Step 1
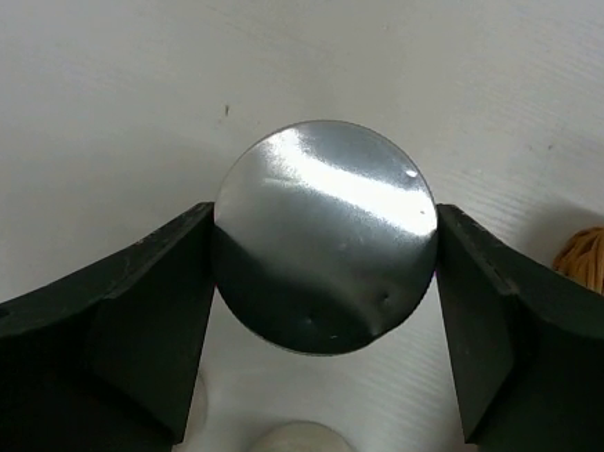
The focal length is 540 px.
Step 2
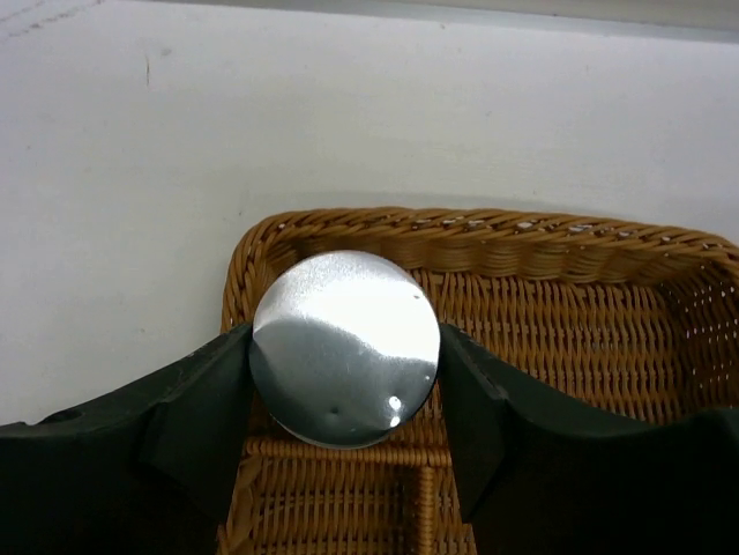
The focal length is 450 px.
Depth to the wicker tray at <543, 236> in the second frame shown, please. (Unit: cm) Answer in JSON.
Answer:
{"result_cm": 24.8}
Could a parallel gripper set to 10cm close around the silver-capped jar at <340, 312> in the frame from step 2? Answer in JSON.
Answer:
{"result": true}
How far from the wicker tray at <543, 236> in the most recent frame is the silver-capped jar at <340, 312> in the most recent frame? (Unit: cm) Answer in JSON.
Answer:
{"result_cm": 16.4}
